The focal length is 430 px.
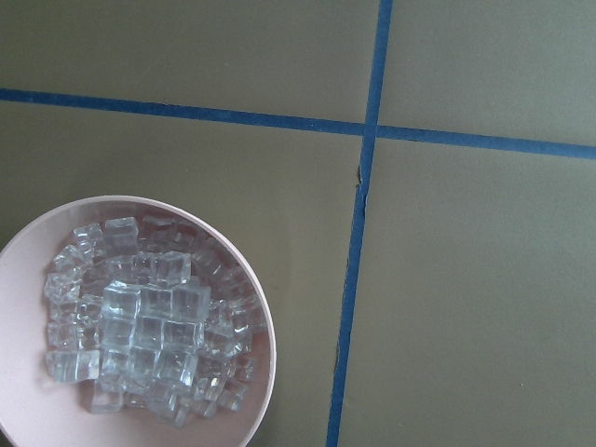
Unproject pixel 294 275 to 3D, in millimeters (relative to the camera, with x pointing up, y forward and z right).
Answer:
(-45, 366, -4)

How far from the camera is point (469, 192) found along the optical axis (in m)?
0.353

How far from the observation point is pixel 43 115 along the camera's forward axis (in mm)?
371

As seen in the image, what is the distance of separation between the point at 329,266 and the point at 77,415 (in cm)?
22.9

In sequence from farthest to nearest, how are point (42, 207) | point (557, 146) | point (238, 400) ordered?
point (42, 207), point (557, 146), point (238, 400)

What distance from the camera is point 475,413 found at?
36.5 cm

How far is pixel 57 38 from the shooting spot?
1.200ft

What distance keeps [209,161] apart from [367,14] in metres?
0.177

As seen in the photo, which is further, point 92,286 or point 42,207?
point 42,207

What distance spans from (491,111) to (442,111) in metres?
0.038

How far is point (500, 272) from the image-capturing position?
0.356 metres

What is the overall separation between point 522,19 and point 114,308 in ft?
1.269

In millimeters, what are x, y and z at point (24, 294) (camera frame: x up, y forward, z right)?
(-53, 313, -200)

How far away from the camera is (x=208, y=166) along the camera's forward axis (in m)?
0.365

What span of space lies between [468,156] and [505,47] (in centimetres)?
9.0

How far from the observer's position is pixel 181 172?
1.204 feet

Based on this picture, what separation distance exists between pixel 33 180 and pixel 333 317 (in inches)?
11.32

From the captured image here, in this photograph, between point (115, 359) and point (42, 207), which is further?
point (42, 207)

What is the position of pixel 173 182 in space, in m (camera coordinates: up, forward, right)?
(0.034, 0.368, -0.107)

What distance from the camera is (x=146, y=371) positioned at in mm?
317

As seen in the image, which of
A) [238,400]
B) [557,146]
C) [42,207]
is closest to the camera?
[238,400]

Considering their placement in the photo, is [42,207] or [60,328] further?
[42,207]

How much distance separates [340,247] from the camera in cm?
36.2
